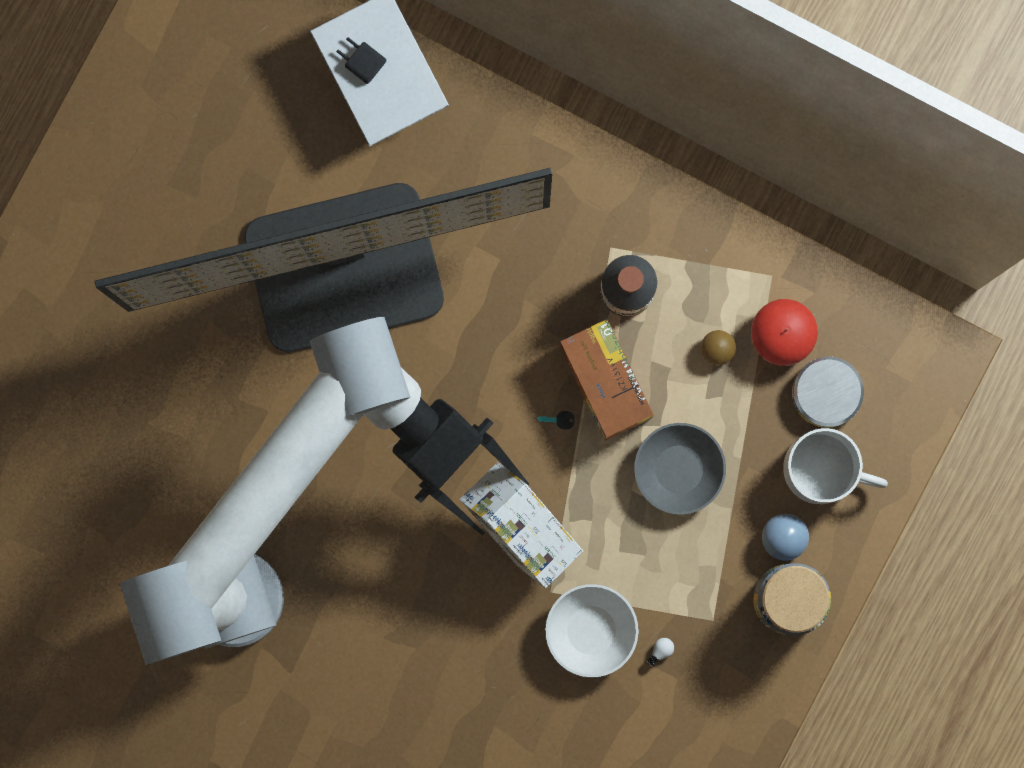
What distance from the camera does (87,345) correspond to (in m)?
4.269

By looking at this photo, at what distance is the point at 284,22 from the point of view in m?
4.294

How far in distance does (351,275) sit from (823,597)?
695 mm

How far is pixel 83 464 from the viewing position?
426.0 cm

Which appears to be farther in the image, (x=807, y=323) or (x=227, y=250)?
(x=807, y=323)

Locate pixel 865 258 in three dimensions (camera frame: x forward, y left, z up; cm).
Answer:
(516.2, -52.1, 18.5)

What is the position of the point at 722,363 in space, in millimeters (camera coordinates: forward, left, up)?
(4237, -255, 25)

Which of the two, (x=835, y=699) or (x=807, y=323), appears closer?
(x=807, y=323)

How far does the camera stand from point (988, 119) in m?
4.008

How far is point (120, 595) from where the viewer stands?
4250mm

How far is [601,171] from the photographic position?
168.57 inches

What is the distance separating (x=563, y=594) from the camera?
4.209 m

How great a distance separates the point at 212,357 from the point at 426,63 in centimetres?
44.4

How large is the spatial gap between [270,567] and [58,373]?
35.4cm

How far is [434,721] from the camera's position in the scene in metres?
4.240

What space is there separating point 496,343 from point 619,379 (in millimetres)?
173
